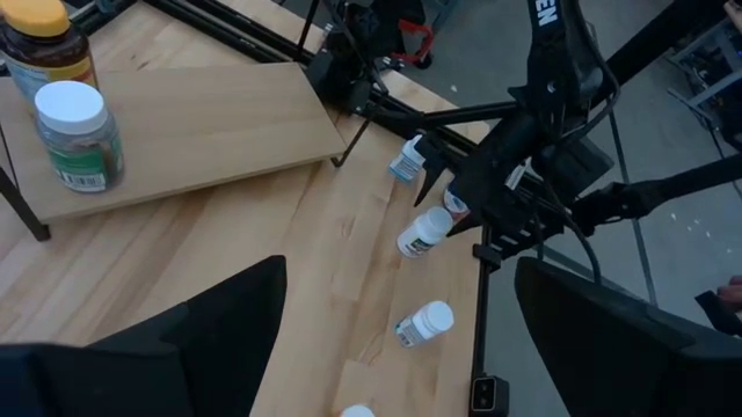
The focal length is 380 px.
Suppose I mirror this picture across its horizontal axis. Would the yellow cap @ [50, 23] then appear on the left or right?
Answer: left
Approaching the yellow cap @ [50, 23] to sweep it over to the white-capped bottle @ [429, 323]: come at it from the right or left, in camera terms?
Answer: left
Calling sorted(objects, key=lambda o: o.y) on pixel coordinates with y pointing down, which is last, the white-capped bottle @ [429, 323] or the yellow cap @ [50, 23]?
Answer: the white-capped bottle
